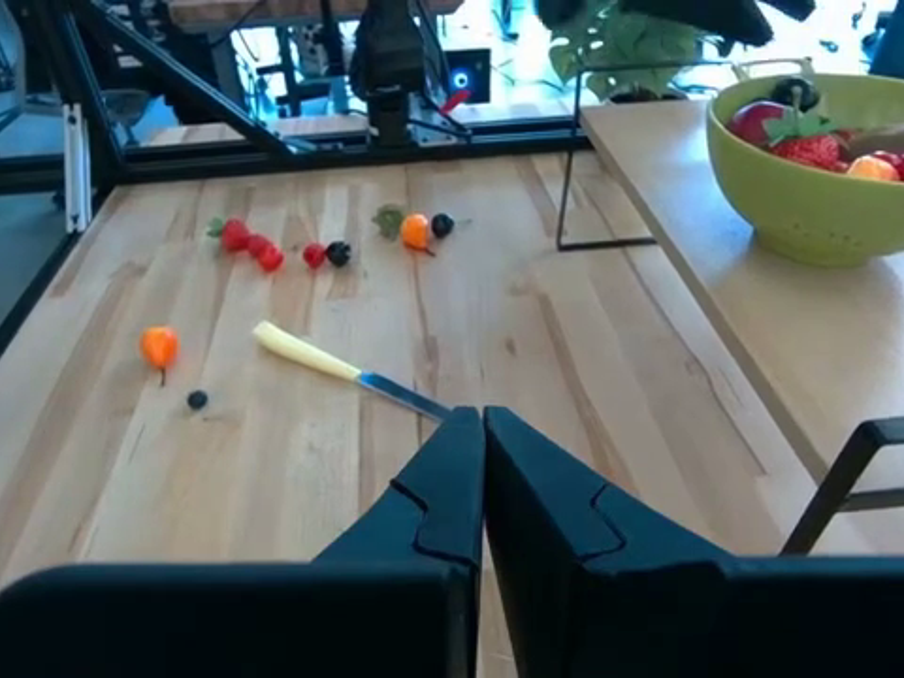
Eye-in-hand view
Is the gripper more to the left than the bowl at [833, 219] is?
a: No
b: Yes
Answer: b
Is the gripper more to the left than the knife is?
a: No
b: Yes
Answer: a
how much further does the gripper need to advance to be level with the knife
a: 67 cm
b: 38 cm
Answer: b
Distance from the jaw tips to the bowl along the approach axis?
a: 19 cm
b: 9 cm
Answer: a
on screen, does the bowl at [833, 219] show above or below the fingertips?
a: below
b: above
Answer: b
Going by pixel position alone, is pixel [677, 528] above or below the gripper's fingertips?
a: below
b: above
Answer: a
